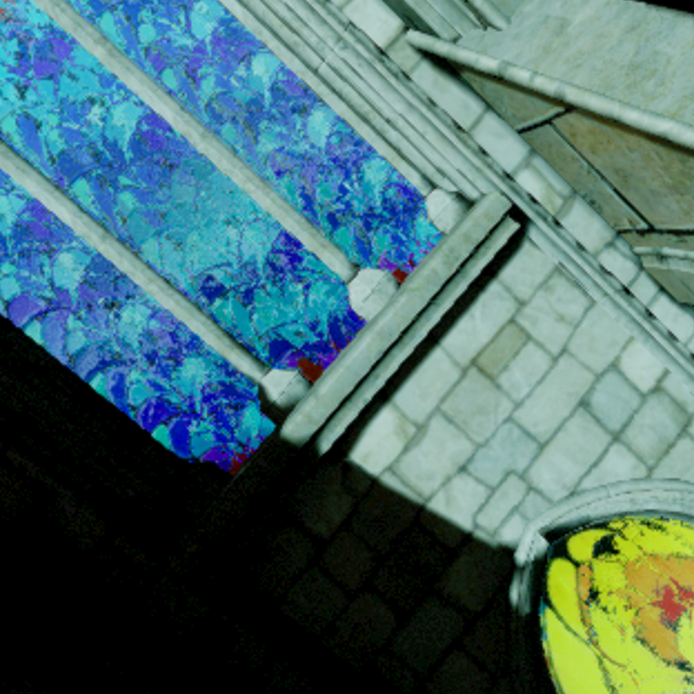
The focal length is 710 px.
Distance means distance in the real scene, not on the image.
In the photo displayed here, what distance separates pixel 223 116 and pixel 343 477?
10.1 metres

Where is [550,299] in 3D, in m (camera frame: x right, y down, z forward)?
(1.30, -0.31, 4.39)

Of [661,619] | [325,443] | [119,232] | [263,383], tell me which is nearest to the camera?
[325,443]

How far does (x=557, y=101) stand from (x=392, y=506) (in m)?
2.54

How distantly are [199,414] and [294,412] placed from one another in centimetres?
400

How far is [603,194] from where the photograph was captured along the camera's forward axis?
151 inches

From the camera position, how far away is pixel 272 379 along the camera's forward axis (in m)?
4.45

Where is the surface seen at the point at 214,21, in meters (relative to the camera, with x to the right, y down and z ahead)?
(-1.85, -4.62, 9.70)

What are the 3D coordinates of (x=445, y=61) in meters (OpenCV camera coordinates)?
(0.58, -1.67, 3.91)

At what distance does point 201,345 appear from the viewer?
4830 millimetres

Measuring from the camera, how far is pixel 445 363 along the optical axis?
172 inches

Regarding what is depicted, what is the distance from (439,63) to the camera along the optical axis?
3.94 meters

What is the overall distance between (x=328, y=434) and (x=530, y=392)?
129cm

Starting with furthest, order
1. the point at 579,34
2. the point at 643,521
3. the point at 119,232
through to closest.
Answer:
the point at 643,521 > the point at 119,232 > the point at 579,34

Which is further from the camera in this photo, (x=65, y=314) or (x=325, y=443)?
(x=65, y=314)

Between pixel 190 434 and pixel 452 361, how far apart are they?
11.6ft

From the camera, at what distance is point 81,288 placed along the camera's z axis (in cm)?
474

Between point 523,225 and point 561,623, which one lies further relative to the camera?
point 561,623

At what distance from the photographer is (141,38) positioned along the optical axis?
9.38 metres

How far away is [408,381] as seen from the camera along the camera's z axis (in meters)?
4.35

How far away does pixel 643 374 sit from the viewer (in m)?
4.53

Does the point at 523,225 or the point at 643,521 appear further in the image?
the point at 643,521

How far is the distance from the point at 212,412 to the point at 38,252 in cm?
402
